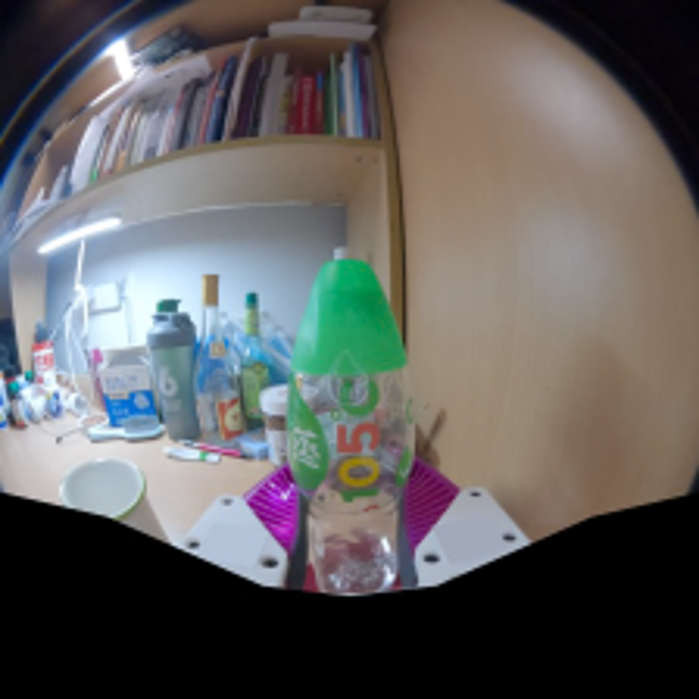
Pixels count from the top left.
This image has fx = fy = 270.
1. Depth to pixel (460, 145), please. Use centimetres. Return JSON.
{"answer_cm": 18.2}
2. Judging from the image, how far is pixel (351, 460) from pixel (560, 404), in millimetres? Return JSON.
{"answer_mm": 130}
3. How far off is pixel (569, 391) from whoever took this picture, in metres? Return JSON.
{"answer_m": 0.118}
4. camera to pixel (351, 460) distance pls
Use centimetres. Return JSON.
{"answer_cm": 9.6}
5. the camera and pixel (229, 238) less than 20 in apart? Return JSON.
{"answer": false}
